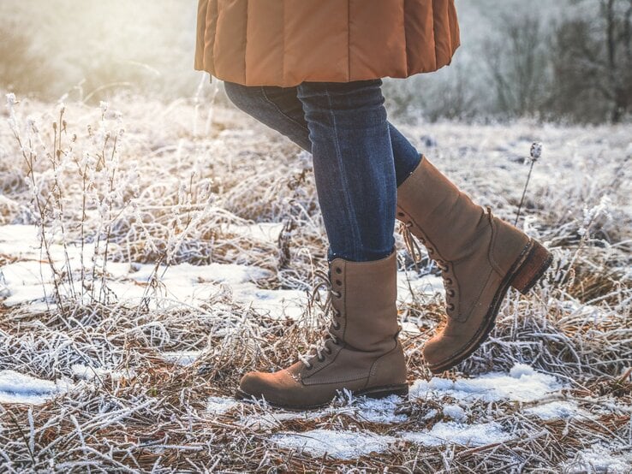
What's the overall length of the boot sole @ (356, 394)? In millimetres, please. 280 mm
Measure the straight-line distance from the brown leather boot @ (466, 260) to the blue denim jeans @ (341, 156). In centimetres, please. 31.5 cm
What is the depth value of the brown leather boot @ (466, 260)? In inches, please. 56.2 in
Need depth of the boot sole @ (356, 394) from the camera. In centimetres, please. 136.6 cm
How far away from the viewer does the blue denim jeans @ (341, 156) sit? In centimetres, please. 126.3 cm
